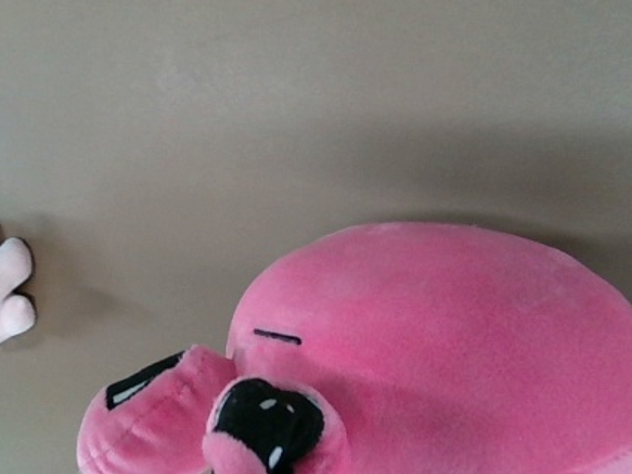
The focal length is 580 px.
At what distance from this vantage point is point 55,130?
1.619 feet

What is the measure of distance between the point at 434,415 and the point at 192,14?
0.327 m

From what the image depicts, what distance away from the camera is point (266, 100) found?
382 millimetres

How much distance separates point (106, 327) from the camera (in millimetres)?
502

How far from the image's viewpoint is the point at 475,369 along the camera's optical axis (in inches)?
7.65

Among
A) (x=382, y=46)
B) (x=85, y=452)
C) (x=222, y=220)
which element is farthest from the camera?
(x=222, y=220)

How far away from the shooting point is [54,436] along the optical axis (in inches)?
22.65

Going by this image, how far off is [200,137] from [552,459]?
314 mm

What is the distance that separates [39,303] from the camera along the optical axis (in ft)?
1.796

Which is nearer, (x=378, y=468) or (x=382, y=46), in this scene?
(x=378, y=468)

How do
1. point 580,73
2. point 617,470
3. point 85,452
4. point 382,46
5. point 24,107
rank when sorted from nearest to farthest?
1. point 85,452
2. point 617,470
3. point 580,73
4. point 382,46
5. point 24,107

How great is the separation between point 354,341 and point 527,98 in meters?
0.177

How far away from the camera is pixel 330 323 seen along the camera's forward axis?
0.669ft

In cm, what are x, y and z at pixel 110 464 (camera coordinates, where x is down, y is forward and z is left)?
(6.8, 16.3, 6.1)

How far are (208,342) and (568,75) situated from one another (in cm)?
30.2

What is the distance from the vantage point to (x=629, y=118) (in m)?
0.283

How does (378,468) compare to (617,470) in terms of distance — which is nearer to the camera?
(378,468)

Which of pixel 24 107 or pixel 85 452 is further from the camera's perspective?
pixel 24 107

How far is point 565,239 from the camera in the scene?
30.4cm

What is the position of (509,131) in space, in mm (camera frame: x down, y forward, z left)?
(-54, 310, -101)

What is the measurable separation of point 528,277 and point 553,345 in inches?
1.19

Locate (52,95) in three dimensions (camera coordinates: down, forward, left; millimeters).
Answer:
(-119, 488, 224)

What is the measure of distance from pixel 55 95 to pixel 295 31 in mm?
240
